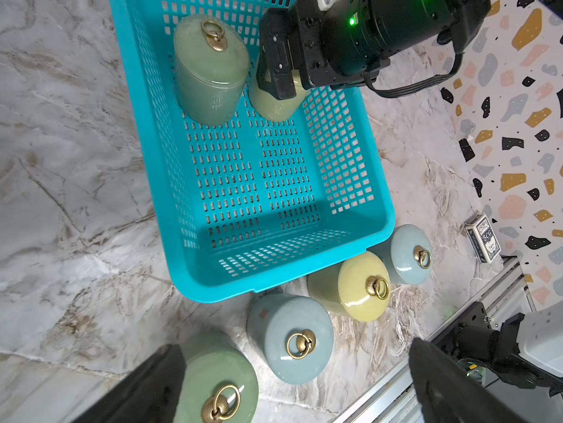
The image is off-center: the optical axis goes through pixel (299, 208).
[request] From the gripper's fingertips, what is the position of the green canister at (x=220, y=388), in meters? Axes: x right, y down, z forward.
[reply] [-0.065, 0.083, 0.104]
